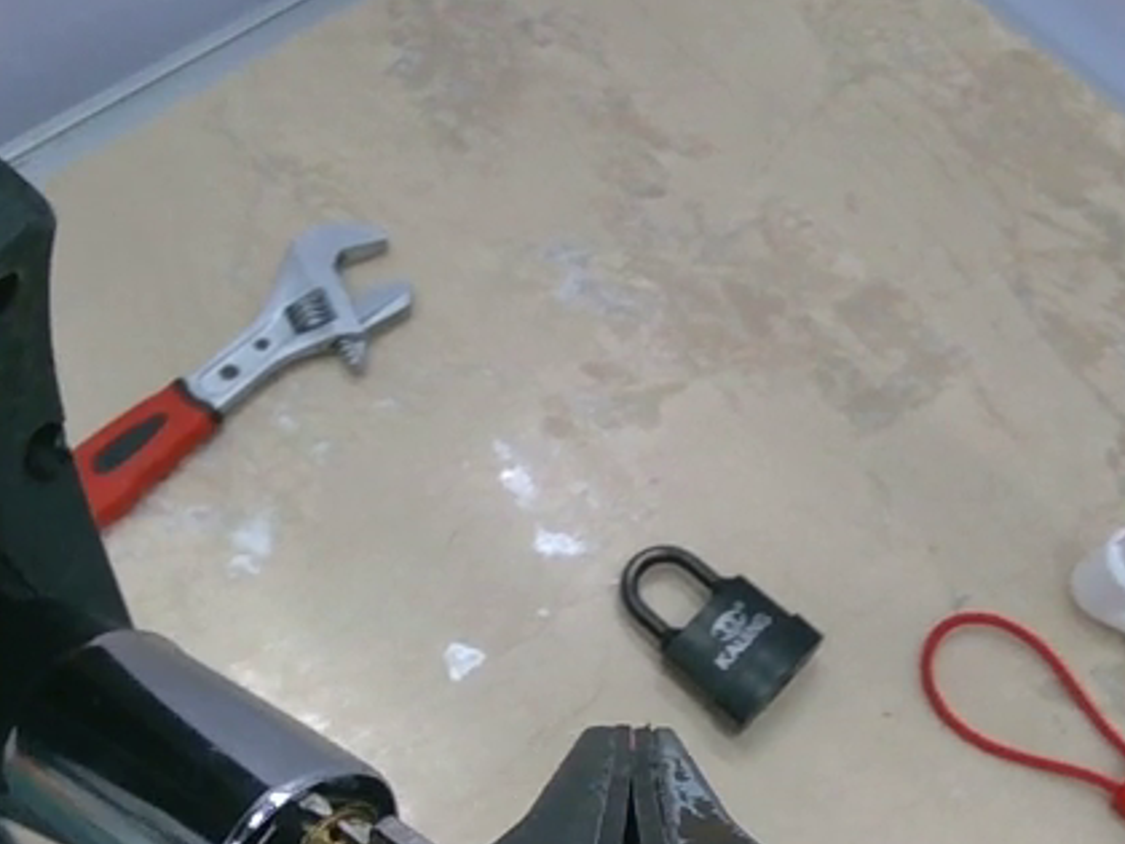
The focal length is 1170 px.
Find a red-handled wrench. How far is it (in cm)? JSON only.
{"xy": [312, 320], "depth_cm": 55.7}
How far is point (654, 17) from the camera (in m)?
0.684
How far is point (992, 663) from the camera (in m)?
0.542
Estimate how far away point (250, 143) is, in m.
0.609
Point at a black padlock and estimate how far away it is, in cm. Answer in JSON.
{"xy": [745, 641], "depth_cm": 50.2}
